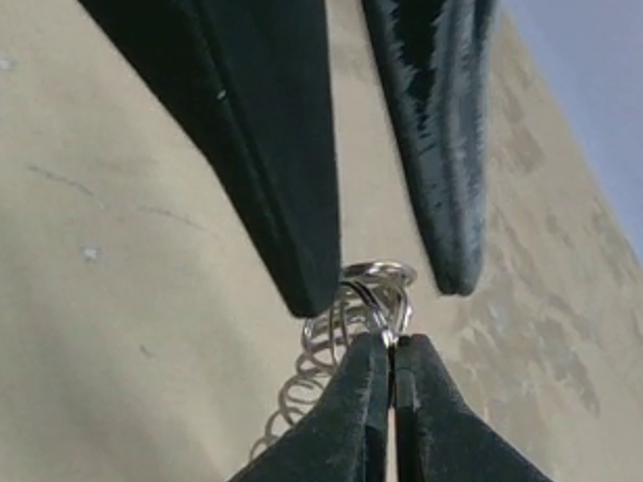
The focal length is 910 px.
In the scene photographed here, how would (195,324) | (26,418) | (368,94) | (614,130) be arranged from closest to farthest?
(26,418), (195,324), (368,94), (614,130)

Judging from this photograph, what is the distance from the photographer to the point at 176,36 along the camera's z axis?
0.13 meters

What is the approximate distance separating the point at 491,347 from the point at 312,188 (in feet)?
1.02

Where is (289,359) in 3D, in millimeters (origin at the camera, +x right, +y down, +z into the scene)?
(-11, 44, 335)

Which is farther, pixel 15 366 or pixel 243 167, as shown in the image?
pixel 15 366

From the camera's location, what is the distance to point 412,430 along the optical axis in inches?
3.92

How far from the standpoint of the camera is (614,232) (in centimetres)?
64.2

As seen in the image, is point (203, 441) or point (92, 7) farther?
point (203, 441)

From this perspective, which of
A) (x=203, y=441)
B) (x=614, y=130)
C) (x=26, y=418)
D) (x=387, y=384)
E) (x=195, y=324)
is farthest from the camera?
(x=614, y=130)

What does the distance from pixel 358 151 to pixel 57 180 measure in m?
0.18

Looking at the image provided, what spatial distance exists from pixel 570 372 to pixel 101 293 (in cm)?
29.2

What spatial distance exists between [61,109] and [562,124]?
450mm

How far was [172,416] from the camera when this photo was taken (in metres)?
0.28

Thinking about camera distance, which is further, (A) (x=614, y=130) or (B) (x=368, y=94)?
(A) (x=614, y=130)

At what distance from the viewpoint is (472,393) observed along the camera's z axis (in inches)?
16.04

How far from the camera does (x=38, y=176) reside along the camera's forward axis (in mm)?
296

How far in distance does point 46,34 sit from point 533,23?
497mm

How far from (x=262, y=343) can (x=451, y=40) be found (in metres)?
0.22

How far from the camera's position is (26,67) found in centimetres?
31.5

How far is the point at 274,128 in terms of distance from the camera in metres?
0.14

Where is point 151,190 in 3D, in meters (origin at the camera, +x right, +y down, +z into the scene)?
(-0.059, -0.018, 0.328)

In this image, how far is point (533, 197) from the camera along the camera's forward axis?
22.37 inches

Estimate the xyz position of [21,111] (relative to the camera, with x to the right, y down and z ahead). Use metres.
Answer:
(-0.096, -0.042, 0.304)
